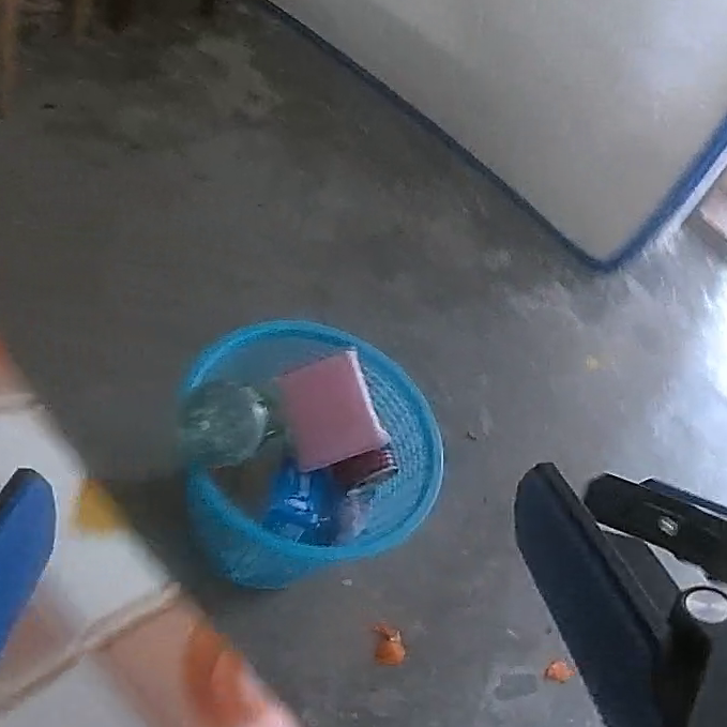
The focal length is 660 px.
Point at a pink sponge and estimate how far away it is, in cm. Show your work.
Location: (328, 407)
Edges: (312, 363), (345, 457)
Span in the image = √((345 - 312)² + (457 - 363)²) = 100 px
Actual span ≈ 9.6 cm
Depth = focal length · actual span / span in the image = 660 · 9.6 / 100 = 63.4 cm
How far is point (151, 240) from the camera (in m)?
0.98
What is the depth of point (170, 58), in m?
1.36
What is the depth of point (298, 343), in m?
0.67
